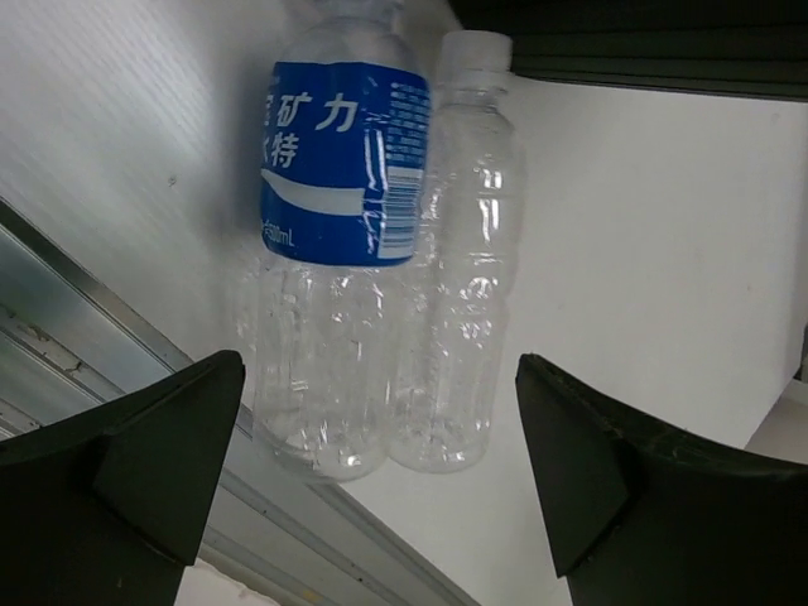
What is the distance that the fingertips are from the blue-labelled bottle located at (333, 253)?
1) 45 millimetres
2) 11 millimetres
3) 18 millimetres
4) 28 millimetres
1)
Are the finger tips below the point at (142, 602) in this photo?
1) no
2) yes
1)
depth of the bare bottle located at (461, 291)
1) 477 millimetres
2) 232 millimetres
2)
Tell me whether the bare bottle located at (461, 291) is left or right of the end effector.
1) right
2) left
1)
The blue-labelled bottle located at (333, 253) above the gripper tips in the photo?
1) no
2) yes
2)
